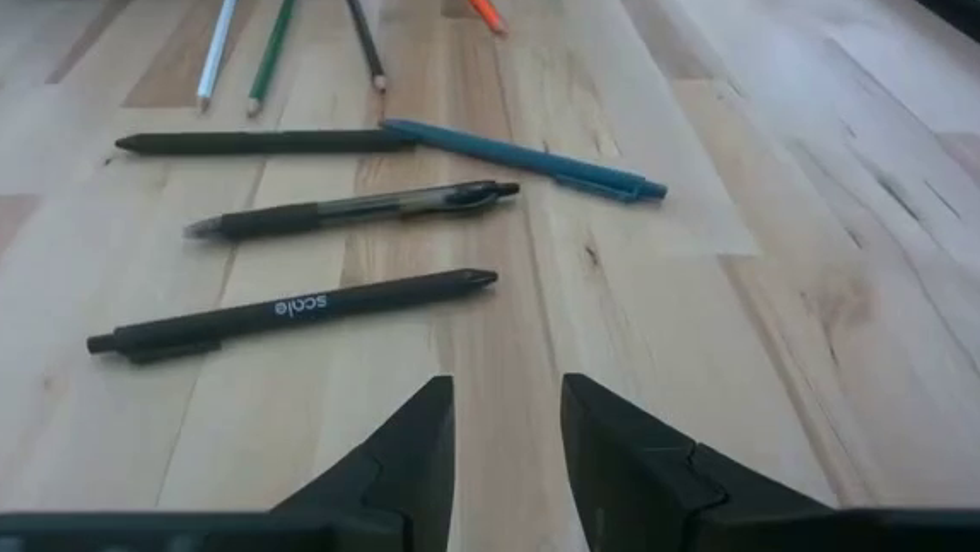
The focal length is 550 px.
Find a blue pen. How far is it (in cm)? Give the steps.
Location: (612, 183)
Opposite edges: (381, 126), (662, 196)
Apparent size = √((662 − 381)² + (196 − 126)²) = 290 px
Real size ≈ 14.2 cm
Distance from the camera = focal length × real size / apparent size = 550 × 14.2 / 290 = 26.9 cm
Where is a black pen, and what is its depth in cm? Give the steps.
Location: (175, 337)
Opposite edges: (92, 352), (492, 282)
Apparent size = √((492 − 92)² + (352 − 282)²) = 406 px
Real size ≈ 14.3 cm
Distance from the camera = focal length × real size / apparent size = 550 × 14.3 / 406 = 19.4 cm
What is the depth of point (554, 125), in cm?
29.4
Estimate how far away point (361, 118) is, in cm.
29.4
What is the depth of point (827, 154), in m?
0.282
